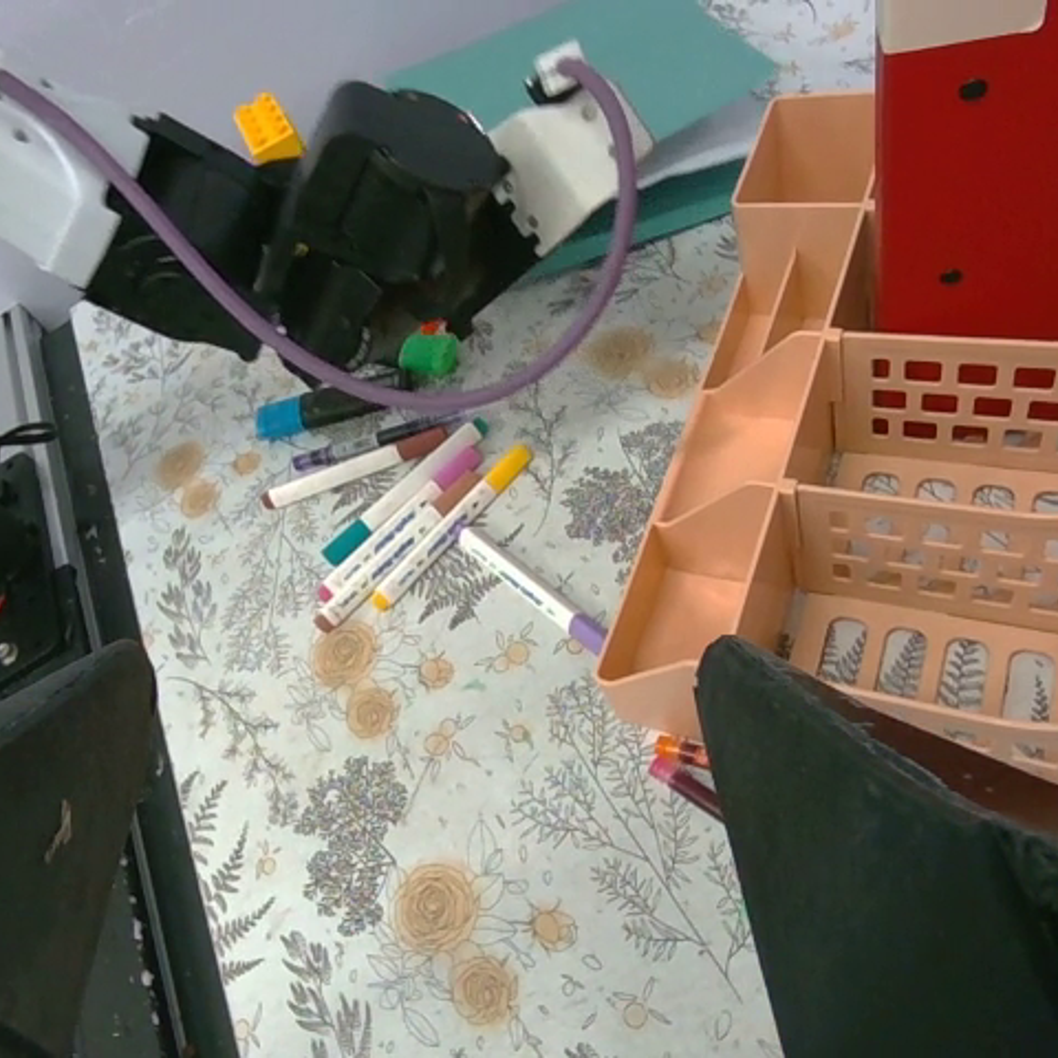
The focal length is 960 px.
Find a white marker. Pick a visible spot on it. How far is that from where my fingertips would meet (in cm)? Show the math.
Where the fingertips would meet: at (424, 657), depth ≈ 14.9 cm
White marker: at (508, 468), depth ≈ 53.6 cm
Forward = object depth - fingertip depth = 53.6 - 14.9 = 38.7 cm
Right of the fingertips ≈ 4.5 cm
Down from the fingertips ≈ -5.8 cm
Total distance = sqrt(forward^2 + right^2 + down^2) = sqrt(38.7^2 + 4.5^2 + (-5.8)^2) = 39.4 cm
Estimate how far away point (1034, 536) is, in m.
0.340
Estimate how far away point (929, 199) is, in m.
0.338
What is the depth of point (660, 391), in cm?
53.7
